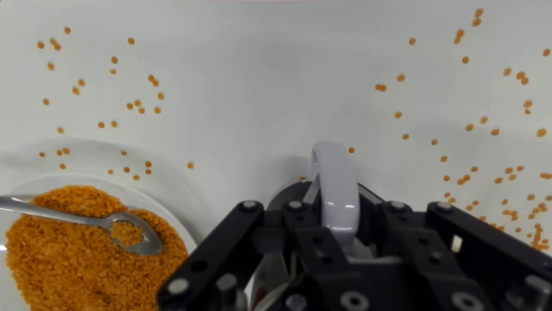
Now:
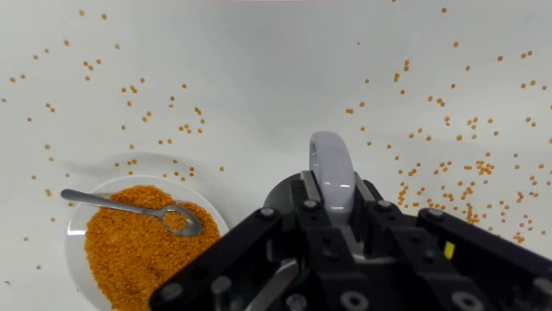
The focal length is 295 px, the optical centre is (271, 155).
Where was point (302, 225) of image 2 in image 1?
on the gripper
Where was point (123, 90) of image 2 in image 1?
[40, 44]
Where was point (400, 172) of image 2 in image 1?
[446, 178]
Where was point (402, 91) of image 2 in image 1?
[464, 59]
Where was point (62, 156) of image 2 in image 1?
out of view
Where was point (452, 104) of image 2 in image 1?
[539, 82]
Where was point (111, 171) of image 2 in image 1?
[34, 163]
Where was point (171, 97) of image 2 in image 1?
[113, 59]
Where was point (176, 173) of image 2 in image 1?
[126, 170]
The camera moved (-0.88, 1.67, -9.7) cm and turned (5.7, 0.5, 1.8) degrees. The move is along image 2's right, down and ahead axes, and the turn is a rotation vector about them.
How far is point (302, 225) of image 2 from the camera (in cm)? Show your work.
Match in image 1: it moves with the camera, so can't triangulate
Depth by eye ≈ 10.8 cm
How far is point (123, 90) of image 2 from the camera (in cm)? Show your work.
Match in image 1: (40, 44)
Lens distortion: small
Without the rotation = (40, 44) rotated by (-5.7, -0.5, -1.8) degrees = (40, 83)
Disparity in x = 40 - 123 = -83 px
Pixels from centre = 40 - 271 = -231 px
Depth = (focal length × move right - pixels from centre × move ahead) / disparity = (295 × (-0.88) - (-231) × (-9.7)) / (-83) = (-259.6 - 2240.7) / (-83) = -2500.3 / (-83) = 30.1 cm
